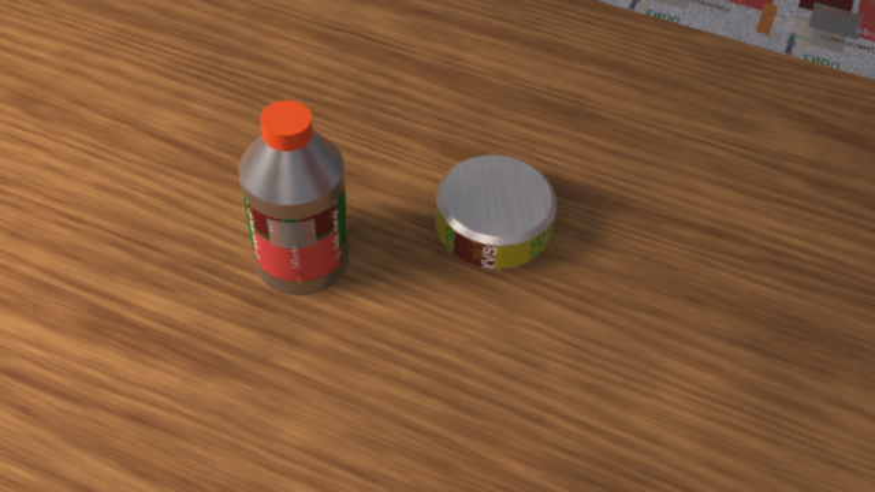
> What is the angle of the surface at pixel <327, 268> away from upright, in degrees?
0
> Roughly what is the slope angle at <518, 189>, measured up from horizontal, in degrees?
0
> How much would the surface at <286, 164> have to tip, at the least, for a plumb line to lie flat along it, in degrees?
37
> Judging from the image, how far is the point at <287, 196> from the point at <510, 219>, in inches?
6
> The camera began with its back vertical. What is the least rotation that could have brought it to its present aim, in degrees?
51
